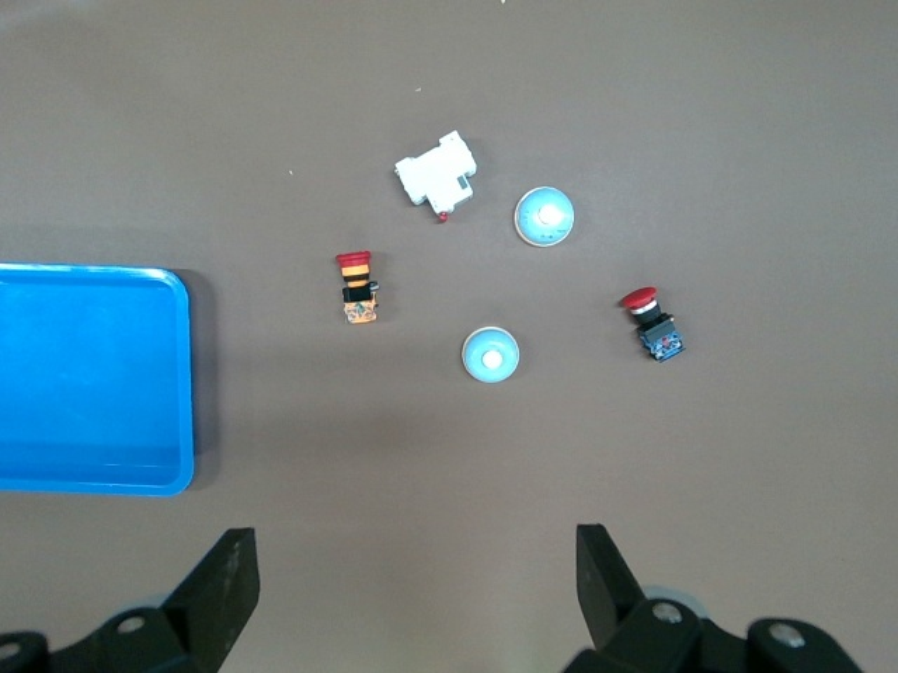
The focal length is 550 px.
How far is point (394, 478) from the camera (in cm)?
64.5
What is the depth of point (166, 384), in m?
0.633
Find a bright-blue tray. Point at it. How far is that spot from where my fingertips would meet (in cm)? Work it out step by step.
Where the fingertips would meet: at (416, 536), depth ≈ 16.4 cm
Bright-blue tray: at (94, 337), depth ≈ 62.9 cm
Forward = object depth - fingertip depth = 62.9 - 16.4 = 46.5 cm
Right of the fingertips ≈ -40.7 cm
Down from the fingertips ≈ -6.2 cm
Total distance = sqrt(forward^2 + right^2 + down^2) = sqrt(46.5^2 + (-40.7)^2 + (-6.2)^2) = 62.1 cm
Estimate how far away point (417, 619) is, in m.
0.668
